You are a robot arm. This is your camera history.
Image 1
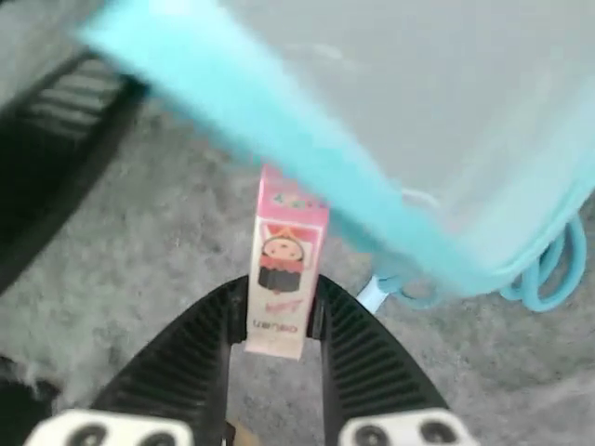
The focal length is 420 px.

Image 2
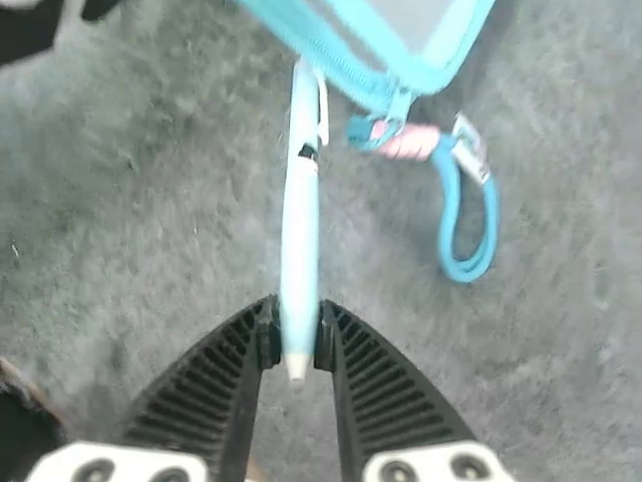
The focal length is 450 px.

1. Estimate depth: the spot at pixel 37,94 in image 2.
22.1 centimetres.
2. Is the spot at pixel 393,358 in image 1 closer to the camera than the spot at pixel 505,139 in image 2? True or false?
True.
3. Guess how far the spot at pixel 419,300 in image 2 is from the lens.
25.5 centimetres.
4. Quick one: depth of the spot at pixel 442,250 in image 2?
25.0 centimetres.
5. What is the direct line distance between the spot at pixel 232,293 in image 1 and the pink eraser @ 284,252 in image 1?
2.1 centimetres.
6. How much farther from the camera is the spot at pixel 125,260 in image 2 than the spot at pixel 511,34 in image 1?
8.4 centimetres.
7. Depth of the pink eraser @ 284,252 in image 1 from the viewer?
11.1 centimetres.
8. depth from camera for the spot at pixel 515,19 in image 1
14.9 centimetres.
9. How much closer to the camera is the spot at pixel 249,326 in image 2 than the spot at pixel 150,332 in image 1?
9.0 centimetres.
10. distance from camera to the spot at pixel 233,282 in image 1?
12.4 centimetres.
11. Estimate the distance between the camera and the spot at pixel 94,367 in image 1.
21.8 centimetres.
